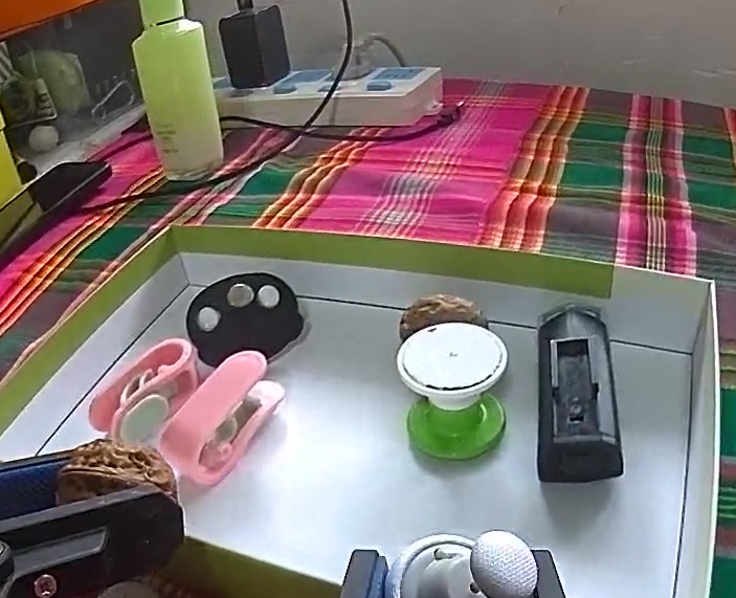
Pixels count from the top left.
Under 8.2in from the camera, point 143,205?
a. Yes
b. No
b
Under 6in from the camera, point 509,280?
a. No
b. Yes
a
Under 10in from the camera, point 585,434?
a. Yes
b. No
a
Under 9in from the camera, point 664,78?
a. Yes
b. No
b
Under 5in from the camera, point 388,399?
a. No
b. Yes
a
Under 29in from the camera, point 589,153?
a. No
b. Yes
b
